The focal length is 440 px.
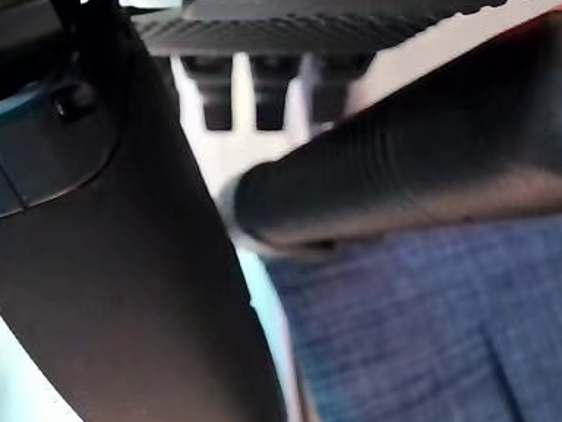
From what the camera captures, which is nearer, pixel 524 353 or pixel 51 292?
pixel 51 292

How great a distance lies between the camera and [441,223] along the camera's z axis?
0.408 ft

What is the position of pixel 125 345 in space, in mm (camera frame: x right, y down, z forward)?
(-25, 21, 69)

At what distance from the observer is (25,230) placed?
0.187ft

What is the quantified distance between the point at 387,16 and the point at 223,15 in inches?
0.97

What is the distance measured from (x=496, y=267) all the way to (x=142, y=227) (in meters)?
0.260

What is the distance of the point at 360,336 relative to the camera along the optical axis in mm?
233

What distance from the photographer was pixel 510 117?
0.310ft

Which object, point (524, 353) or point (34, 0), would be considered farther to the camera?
point (524, 353)

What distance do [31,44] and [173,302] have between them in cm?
4.1

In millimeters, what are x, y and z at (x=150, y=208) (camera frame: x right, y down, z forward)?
(-19, 0, 61)

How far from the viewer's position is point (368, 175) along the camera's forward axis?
0.128m

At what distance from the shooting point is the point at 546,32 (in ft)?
0.286

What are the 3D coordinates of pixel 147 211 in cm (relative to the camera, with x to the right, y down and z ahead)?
(-1.9, 0.0, 6.1)

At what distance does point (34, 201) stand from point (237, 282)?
3.5 cm

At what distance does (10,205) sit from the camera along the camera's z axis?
2.16 inches

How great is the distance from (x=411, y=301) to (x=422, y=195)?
0.144 m

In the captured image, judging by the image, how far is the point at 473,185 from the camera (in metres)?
0.107

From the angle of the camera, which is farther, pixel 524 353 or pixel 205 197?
pixel 524 353

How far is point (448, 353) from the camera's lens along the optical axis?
249 millimetres

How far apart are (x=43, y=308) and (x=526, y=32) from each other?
101 millimetres

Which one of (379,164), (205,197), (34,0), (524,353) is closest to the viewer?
(34,0)

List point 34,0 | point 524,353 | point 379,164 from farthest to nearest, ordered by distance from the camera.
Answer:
point 524,353, point 379,164, point 34,0
